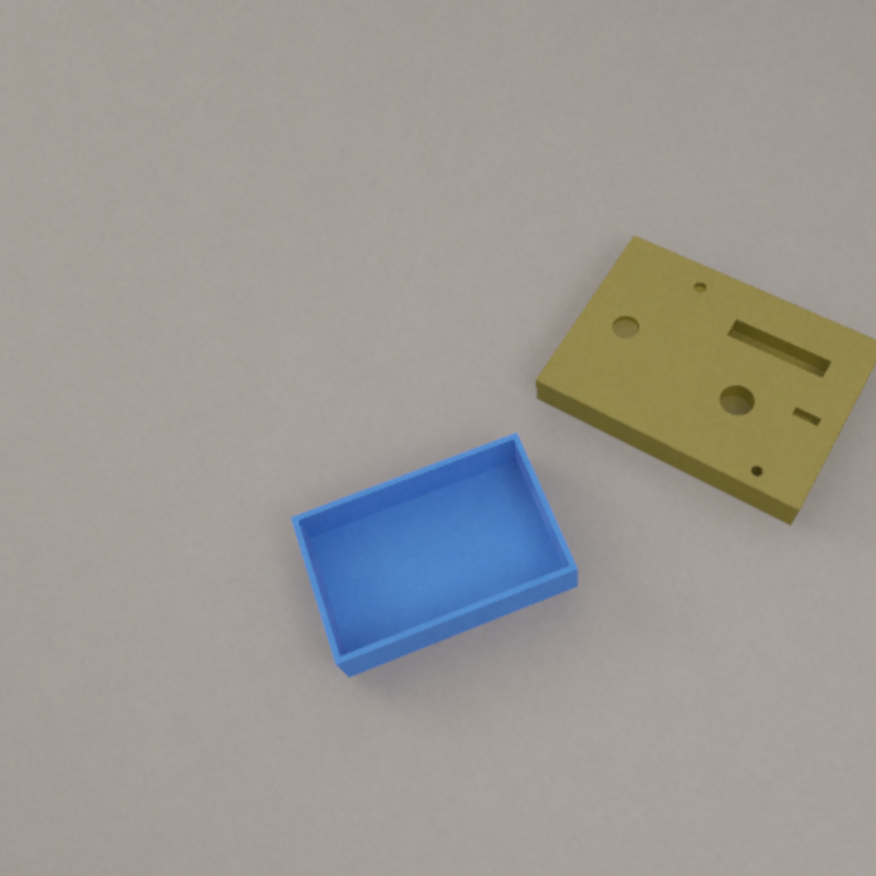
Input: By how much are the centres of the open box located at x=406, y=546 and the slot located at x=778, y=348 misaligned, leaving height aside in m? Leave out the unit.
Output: 0.185
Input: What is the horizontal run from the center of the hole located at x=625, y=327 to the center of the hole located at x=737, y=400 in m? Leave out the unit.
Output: 0.064
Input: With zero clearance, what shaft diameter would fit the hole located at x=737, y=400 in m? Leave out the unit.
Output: 0.016
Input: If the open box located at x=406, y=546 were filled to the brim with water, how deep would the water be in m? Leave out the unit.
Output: 0.021
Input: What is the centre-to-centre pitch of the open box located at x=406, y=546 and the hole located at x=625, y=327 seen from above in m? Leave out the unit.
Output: 0.140
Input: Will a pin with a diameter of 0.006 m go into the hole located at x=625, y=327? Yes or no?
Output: yes
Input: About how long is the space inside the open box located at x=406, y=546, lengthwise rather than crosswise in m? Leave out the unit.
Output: 0.101
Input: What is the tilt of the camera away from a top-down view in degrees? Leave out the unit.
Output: 28
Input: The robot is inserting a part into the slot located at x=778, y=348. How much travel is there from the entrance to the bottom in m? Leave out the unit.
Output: 0.009
